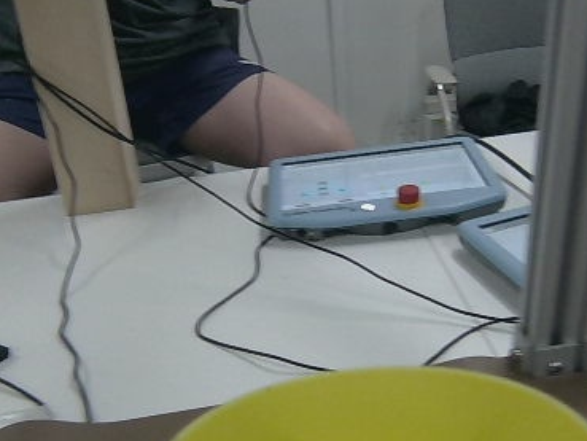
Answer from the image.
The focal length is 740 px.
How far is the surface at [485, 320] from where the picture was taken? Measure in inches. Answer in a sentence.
The surface at [485, 320] appears at a camera distance of 27.7 in.
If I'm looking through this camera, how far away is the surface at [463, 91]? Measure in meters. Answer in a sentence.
The depth of the surface at [463, 91] is 2.079 m.
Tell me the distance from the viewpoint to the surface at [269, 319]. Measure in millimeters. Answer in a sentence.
In this image, the depth of the surface at [269, 319] is roughly 754 mm.
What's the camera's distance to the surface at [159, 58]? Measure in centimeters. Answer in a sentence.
Relative to the camera, the surface at [159, 58] sits at a depth of 130.5 cm.
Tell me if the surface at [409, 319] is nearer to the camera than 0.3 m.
No
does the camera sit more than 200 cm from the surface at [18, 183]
No
